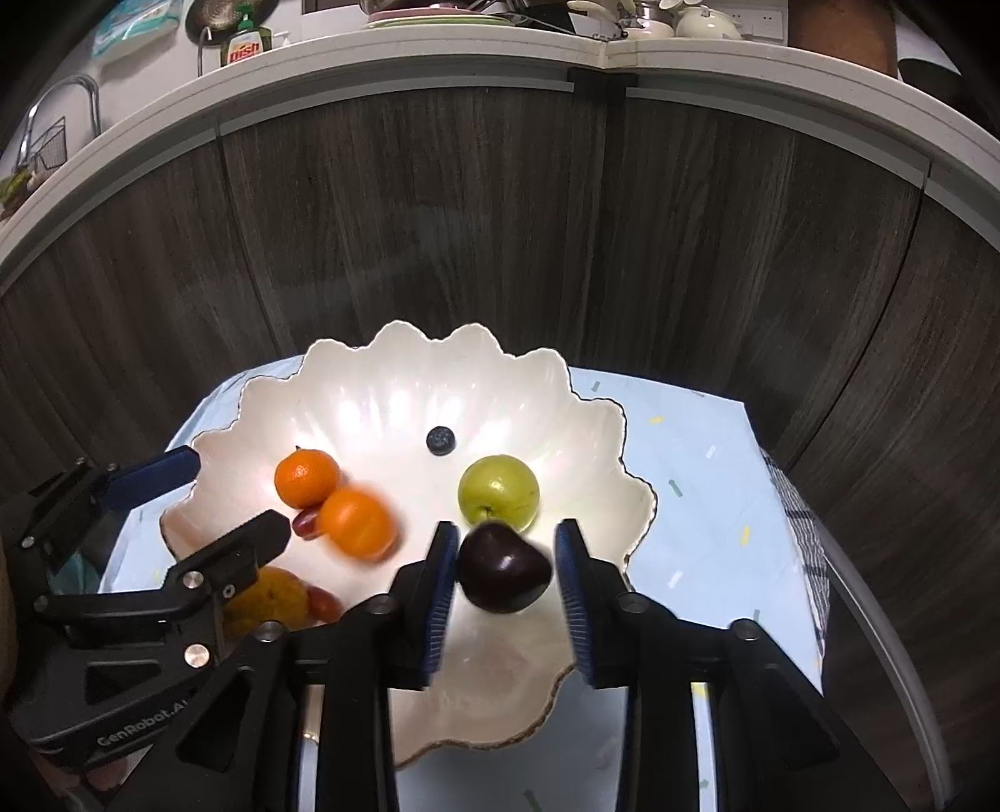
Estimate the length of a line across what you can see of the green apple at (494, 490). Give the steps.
Actual size ≈ 4.5 cm
Edges: (459, 486), (539, 497)
Size in pixels = √((539 − 459)² + (497 − 486)²) = 81 px
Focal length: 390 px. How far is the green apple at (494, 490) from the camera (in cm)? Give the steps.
Depth = focal length × actual size / size in pixels = 390 × 4.5 / 81 = 21.7 cm
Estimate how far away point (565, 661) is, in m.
0.141
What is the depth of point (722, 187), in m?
0.268
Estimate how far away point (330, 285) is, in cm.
39.1
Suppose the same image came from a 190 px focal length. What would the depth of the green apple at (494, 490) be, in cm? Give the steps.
Depth = focal length × actual size / size in pixels = 190 × 4.5 / 81 = 10.6 cm
